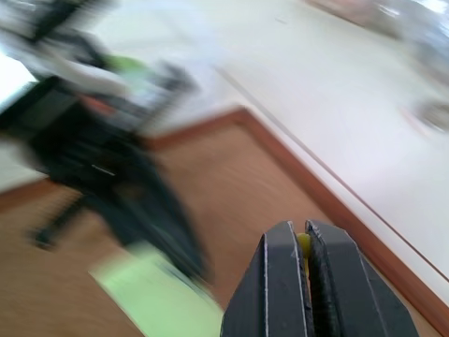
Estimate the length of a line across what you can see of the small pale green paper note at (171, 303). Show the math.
True size ≈ 3.0 cm
Edge pixels: (140, 331), (194, 284)
Size in pixels = √((194 − 140)² + (331 − 284)²) = 72 px
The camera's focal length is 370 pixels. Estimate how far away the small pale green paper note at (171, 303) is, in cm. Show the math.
Depth = focal length × true size ÷ size in pixels = 370 × 3.0 ÷ 72 = 15.4 cm
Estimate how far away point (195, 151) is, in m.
0.322
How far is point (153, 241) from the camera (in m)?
0.168
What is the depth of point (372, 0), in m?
0.496
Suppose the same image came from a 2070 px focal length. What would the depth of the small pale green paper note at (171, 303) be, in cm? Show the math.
Depth = focal length × true size ÷ size in pixels = 2070 × 3.0 ÷ 72 = 86.2 cm
